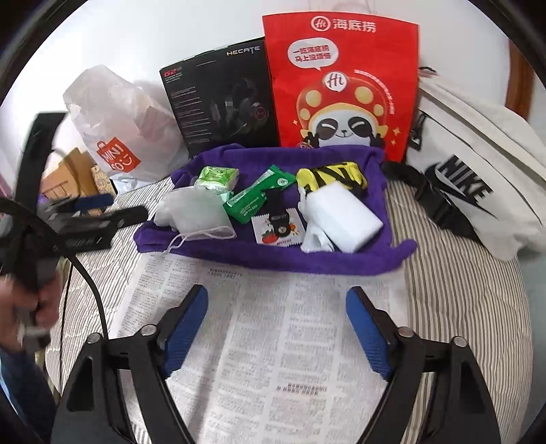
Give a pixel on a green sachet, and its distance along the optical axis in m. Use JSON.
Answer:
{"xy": [259, 195], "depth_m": 0.318}

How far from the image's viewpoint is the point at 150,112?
0.319 m

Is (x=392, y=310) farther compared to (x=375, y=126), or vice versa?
(x=375, y=126)

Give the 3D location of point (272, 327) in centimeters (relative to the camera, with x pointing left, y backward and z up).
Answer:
(0.5, -20.6, -10.1)

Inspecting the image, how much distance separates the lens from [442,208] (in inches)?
9.37

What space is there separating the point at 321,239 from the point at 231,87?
29.0cm

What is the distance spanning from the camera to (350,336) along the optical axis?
18.6 centimetres

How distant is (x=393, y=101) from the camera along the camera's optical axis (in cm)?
23.9

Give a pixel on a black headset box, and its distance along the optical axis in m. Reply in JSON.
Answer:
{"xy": [222, 99], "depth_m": 0.311}

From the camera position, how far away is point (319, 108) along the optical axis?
28.9 centimetres

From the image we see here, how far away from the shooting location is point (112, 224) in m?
0.127

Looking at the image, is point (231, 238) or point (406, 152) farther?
point (406, 152)

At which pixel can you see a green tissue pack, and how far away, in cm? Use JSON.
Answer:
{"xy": [218, 178], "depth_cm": 33.9}

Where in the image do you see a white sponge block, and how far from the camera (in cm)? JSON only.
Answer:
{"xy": [345, 215], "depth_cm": 22.6}

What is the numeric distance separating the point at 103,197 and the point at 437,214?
1.514 feet

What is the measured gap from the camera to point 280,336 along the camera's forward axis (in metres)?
0.198

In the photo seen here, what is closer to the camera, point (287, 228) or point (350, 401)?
point (350, 401)

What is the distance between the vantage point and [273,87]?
0.925ft

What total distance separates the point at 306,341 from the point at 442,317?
165 mm

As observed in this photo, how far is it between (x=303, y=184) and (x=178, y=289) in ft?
0.745

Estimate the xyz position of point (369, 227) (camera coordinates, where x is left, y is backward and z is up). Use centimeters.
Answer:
(-9.9, -21.1, 0.4)

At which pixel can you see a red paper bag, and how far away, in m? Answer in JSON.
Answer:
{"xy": [341, 85], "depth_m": 0.250}

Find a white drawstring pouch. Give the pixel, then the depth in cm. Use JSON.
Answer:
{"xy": [191, 208], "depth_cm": 27.4}
